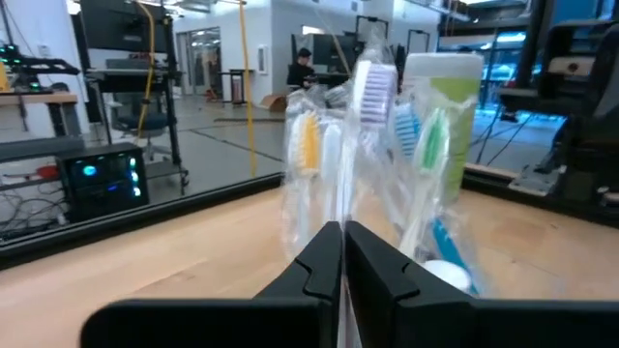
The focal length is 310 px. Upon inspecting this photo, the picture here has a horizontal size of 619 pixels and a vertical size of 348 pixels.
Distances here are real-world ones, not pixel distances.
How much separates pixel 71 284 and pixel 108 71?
2.515 meters

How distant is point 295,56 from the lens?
500.8 cm

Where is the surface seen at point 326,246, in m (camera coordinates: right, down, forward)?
(0.004, 0.018, 0.083)

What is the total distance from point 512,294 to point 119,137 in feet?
11.477

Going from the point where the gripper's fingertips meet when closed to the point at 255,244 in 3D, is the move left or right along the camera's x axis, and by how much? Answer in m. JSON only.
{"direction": "left", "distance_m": 0.073}

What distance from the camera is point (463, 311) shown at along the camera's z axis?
0.120 ft

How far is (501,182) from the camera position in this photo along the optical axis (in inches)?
20.96

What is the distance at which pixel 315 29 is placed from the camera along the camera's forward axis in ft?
17.038

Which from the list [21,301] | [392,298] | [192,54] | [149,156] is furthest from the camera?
[192,54]

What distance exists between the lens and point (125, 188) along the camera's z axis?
223.0 cm

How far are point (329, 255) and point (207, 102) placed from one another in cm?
586.7

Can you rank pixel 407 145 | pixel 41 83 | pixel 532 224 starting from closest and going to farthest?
pixel 407 145, pixel 532 224, pixel 41 83

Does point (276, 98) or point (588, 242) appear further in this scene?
point (276, 98)

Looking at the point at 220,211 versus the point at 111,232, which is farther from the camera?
the point at 220,211

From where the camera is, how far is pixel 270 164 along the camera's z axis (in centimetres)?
337.8

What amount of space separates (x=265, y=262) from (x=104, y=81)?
8.651ft

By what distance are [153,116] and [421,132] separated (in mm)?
3258

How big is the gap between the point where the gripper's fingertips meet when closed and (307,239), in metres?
0.033

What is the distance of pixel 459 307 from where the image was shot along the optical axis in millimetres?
37

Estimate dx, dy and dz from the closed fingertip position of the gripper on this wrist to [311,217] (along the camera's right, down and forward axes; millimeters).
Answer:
(-10, -1, 31)

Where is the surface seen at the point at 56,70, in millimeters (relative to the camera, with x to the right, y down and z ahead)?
(-1735, -726, 2103)

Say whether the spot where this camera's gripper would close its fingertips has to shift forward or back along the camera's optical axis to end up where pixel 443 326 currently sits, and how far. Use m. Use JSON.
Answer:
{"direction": "back", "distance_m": 0.068}

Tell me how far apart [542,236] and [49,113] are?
2.761 metres

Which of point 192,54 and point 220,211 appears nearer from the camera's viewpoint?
point 220,211

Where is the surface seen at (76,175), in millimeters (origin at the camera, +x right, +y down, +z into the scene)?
(-1518, -10, 2001)

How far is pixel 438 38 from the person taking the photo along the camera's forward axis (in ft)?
15.460

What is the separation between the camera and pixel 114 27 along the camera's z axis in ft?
7.050
